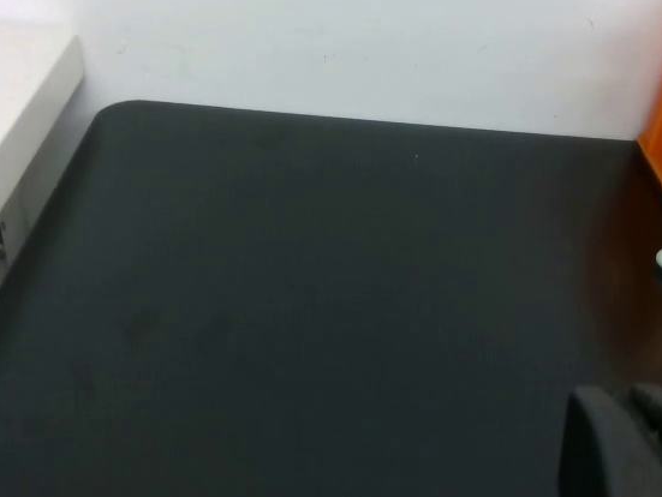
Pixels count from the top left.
The point at (440,153) has a depth from the camera of 53.3 cm.
Between the point at (260,463) and the point at (294,174), the one that comes first in depth is the point at (260,463).
From the look of it, the point at (136,82) is 57.7 cm from the camera.
The distance from the camera to the point at (269,141) is 53.2 cm.
In this image, the depth of the point at (419,48) is roughly 53.7 cm.
In this image, the depth of the point at (376,33) is roughly 53.2 cm.
